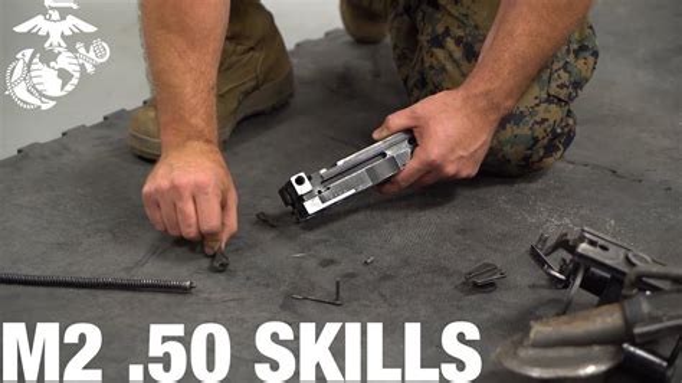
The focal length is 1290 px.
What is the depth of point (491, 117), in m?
1.33
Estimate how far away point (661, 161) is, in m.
1.50
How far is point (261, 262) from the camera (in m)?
1.30
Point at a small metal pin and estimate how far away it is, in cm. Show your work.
Position in the image: (320, 300)
Opposite edges: (292, 298), (340, 294)
Size in the image = √((340 − 292)² + (298 − 294)²) = 48 px
Physical size ≈ 4.6 cm
Depth = focal length × physical size ÷ size in the image = 1290 × 4.6 ÷ 48 = 123.6 cm
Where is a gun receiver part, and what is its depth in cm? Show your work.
Position in the image: (347, 176)
Opposite edges: (285, 205), (415, 143)
Size in the image = √((415 − 285)² + (205 − 143)²) = 144 px
Physical size ≈ 14.7 cm
Depth = focal length × physical size ÷ size in the image = 1290 × 14.7 ÷ 144 = 131.7 cm
